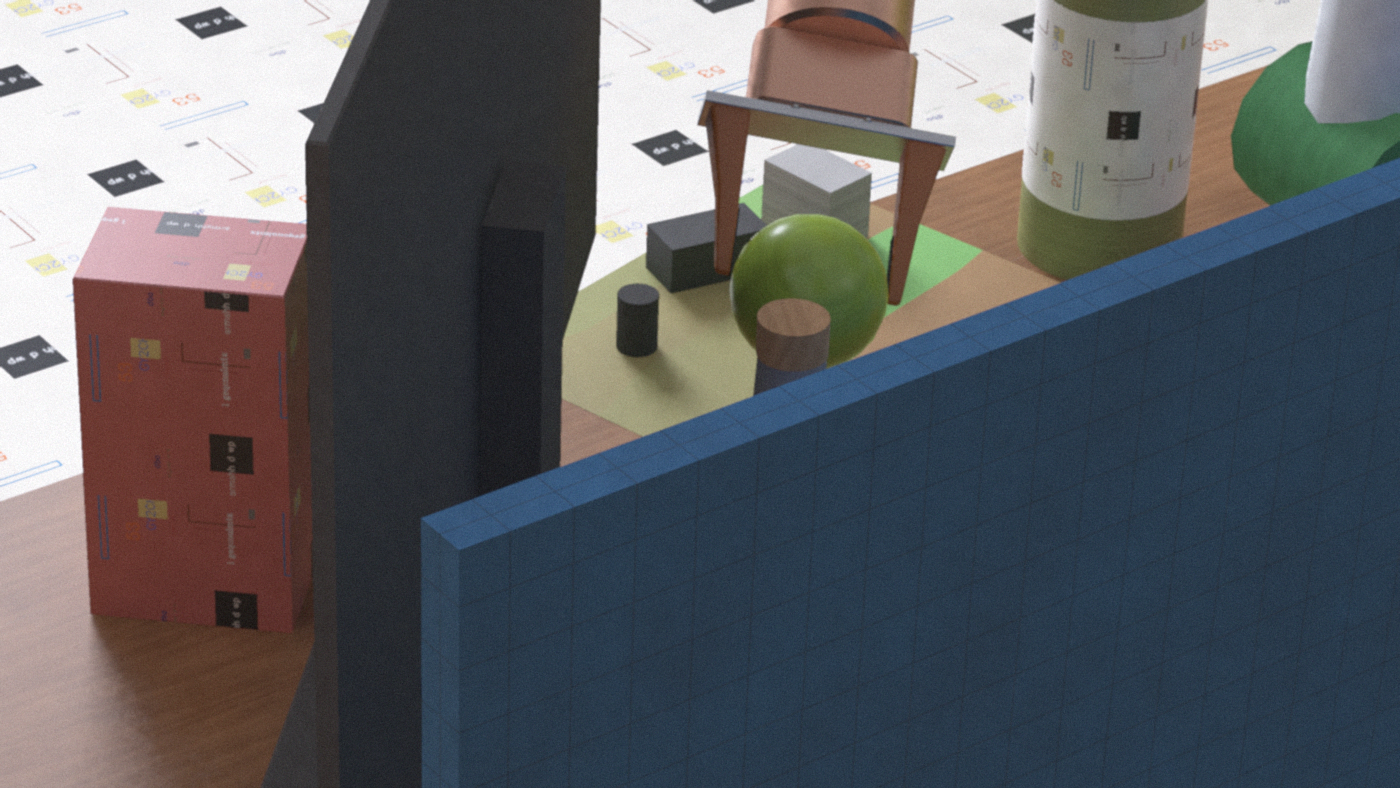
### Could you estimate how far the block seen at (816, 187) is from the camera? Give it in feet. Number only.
7.2

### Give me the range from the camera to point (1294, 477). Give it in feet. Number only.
4.7

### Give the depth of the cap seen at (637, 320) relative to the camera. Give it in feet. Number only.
6.9

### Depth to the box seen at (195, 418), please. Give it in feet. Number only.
6.1

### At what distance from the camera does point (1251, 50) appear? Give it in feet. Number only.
14.6

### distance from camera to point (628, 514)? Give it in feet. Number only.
4.1

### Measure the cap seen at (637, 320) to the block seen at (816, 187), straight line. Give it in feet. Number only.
0.5

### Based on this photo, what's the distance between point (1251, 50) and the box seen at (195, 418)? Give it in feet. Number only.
9.0

